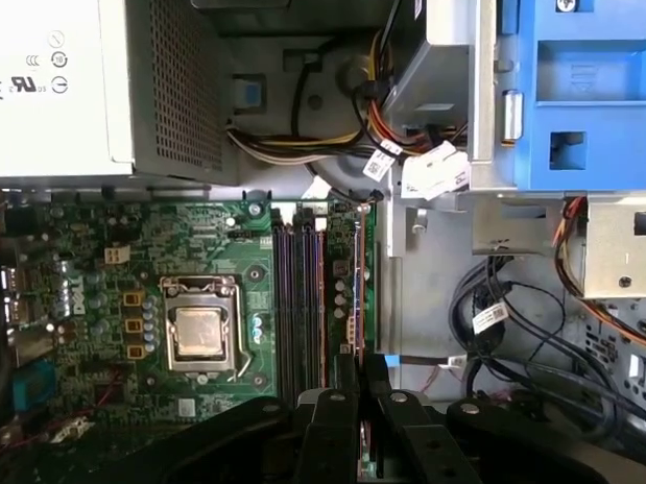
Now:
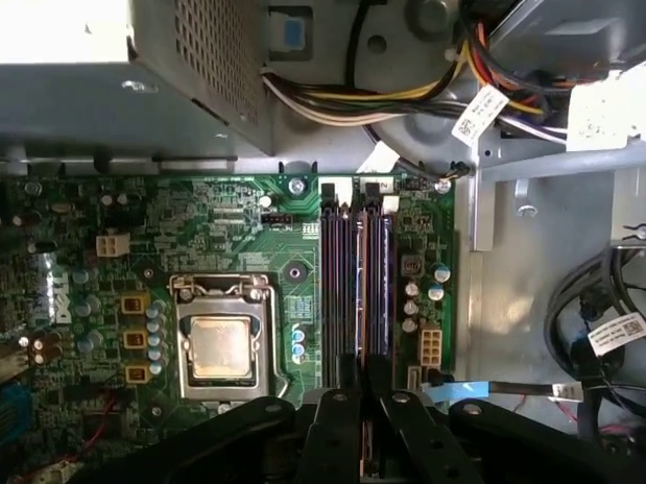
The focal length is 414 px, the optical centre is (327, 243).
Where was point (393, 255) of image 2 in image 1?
[327, 260]
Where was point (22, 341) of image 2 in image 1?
[48, 327]
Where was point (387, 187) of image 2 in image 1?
[323, 210]
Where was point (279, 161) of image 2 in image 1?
[242, 189]
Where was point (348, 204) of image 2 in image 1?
[290, 224]
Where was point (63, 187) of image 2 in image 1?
[78, 211]
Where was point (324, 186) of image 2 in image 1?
[272, 210]
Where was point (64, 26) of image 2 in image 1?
[102, 158]
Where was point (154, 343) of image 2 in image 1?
[149, 328]
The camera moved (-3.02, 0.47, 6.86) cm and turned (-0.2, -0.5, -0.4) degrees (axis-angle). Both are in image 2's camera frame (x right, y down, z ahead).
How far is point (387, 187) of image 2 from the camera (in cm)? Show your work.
Same point in image 1: (323, 210)
Lens distortion: small
Without the rotation = (323, 210) rotated by (0.2, 0.5, 0.4) degrees = (327, 209)
Shift in x = 327 − 387 = -60 px
Pixels from centre = 327 − 327 = 0 px
Depth = (focal length × move right − pixels from centre × move ahead) ÷ shift = (414 × (-3.02) − 0 × 6.86) ÷ (-60) = (-1250.28 − 0) ÷ (-60) = -1250.28 ÷ (-60) = 20.8 cm
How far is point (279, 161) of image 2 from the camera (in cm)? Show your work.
Same point in image 1: (242, 189)
Lens distortion: small
Without the rotation = (242, 189) rotated by (0.2, 0.5, 0.4) degrees = (246, 187)
Shift in x = 246 − 279 = -33 px
Pixels from centre = 246 − 327 = -81 px
Depth = (focal length × move right − pixels from centre × move ahead) ÷ shift = (414 × (-3.02) − (-81) × 6.86) ÷ (-33) = (-1250.28 − (-555.66)) ÷ (-33) = -694.62 ÷ (-33) = 21.0 cm
